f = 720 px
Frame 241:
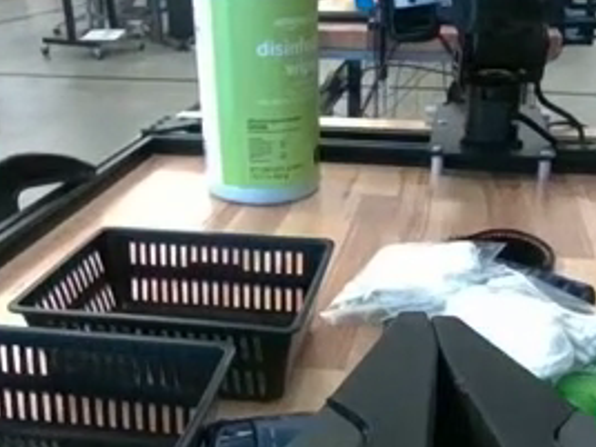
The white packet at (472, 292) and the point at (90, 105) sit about 408 centimeters from each other.
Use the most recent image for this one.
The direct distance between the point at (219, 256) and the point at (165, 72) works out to 441 centimeters.
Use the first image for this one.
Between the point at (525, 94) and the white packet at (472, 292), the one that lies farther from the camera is the point at (525, 94).
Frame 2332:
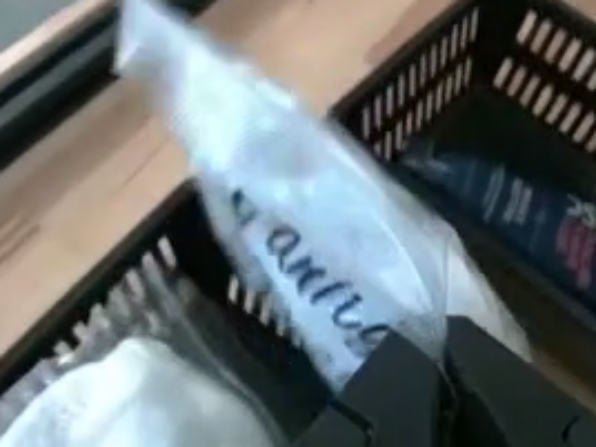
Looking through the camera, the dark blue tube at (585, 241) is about 27 centimeters away.
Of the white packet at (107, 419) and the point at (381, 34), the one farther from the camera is the point at (381, 34).
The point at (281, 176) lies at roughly 12 centimeters from the camera.
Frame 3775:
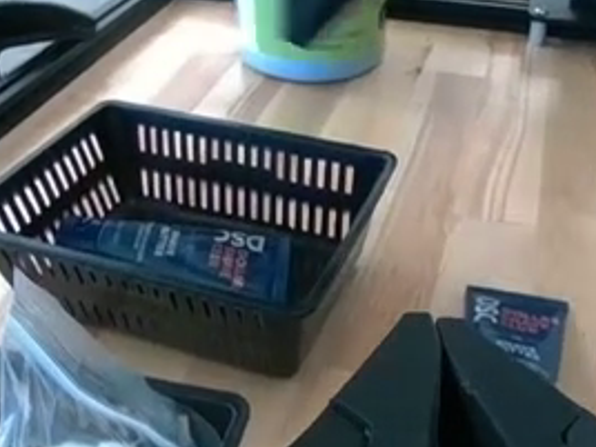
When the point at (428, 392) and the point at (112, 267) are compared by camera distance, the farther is the point at (112, 267).
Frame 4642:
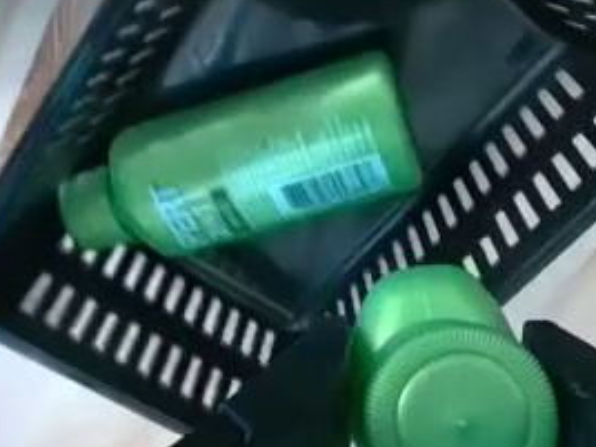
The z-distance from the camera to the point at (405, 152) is 19 centimeters.
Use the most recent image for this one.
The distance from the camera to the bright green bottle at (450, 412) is 8 centimeters.
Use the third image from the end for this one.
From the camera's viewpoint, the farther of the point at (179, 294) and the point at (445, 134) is the point at (445, 134).
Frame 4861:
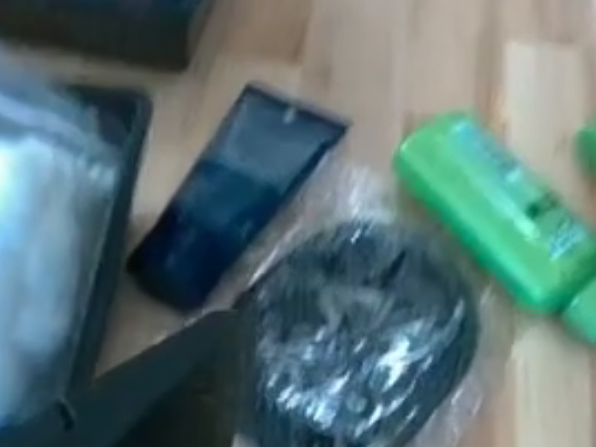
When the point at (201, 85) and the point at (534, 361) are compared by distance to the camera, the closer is the point at (534, 361).
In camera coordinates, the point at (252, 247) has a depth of 26 centimeters.
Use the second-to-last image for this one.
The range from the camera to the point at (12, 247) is 19 centimeters.
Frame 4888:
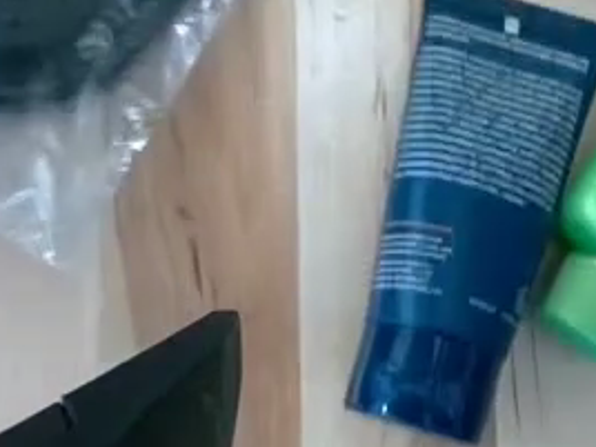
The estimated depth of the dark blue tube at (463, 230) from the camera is 14 centimeters.
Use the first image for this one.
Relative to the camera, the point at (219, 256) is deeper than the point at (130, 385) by 13 centimeters.
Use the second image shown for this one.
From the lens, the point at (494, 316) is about 11 centimeters away.
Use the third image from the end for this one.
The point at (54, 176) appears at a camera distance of 18 centimeters.
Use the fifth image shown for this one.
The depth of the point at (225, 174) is 25 centimeters.
